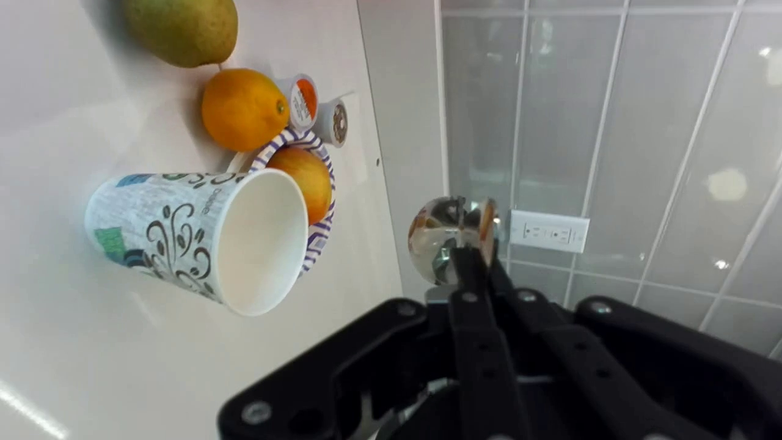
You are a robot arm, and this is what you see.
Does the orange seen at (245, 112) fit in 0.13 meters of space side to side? yep
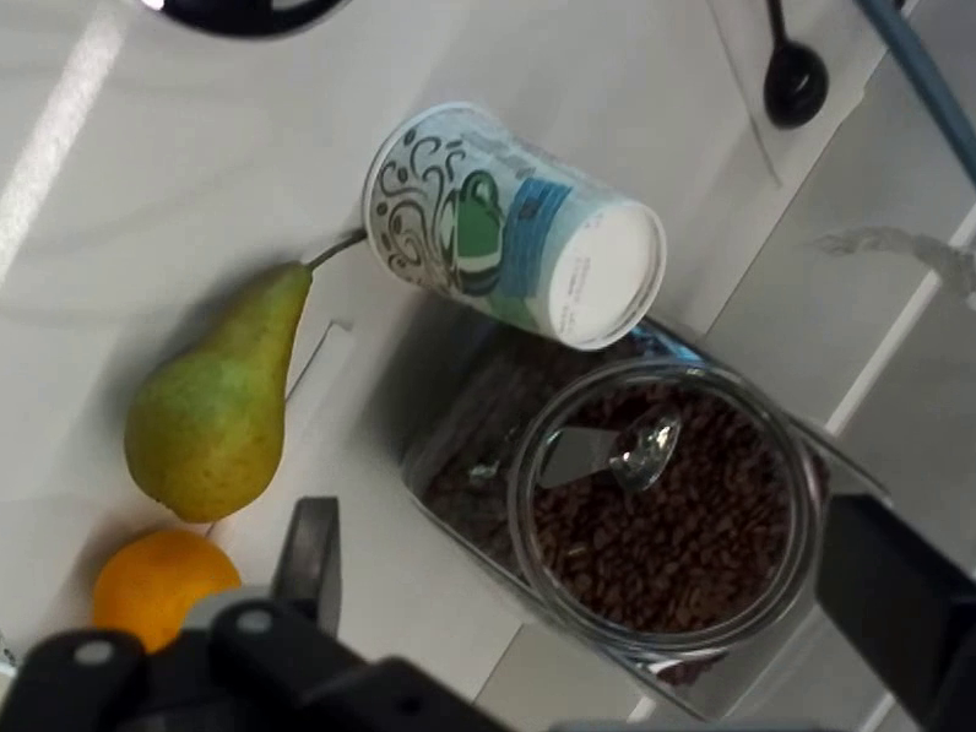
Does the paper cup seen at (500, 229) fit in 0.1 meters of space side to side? yep
